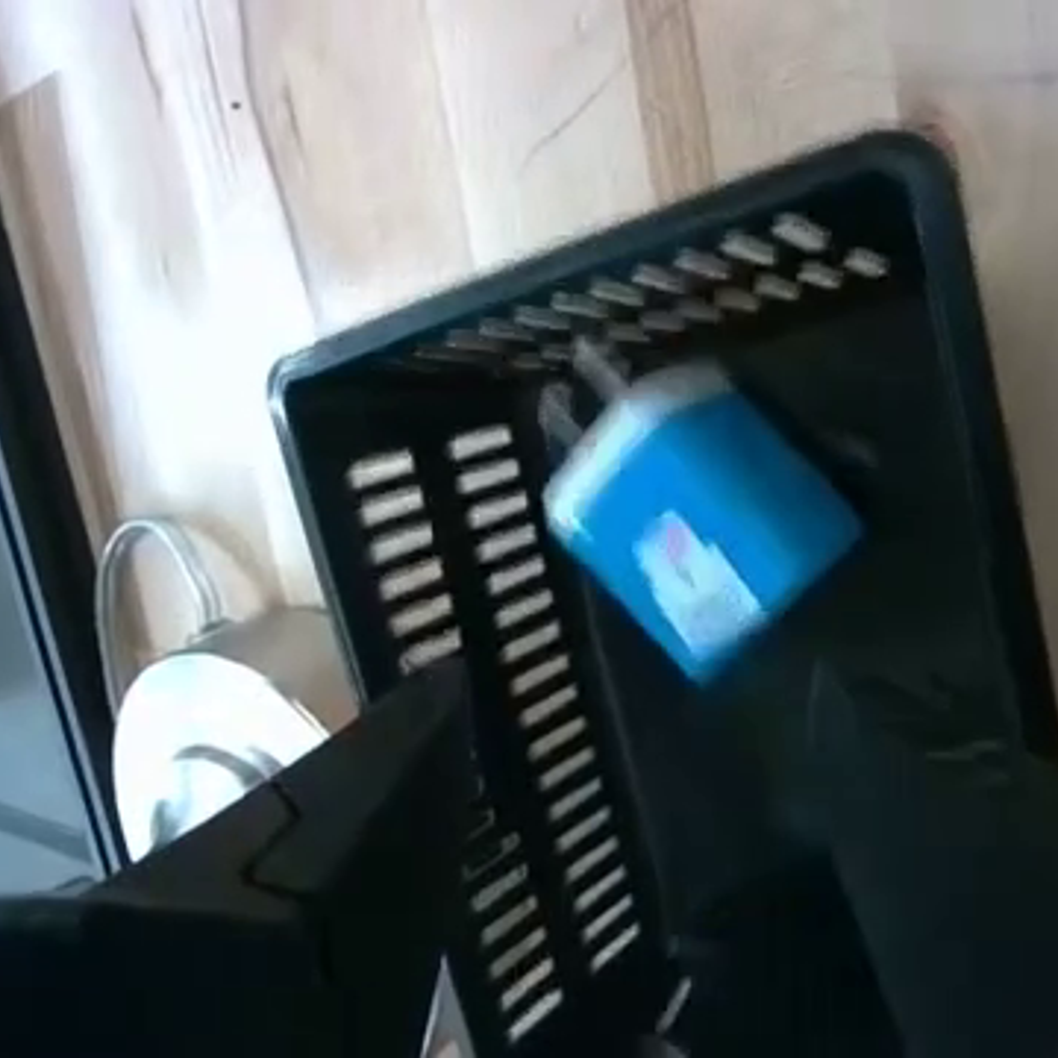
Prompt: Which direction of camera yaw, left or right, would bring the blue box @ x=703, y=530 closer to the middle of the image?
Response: right

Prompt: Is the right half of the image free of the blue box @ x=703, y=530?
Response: no

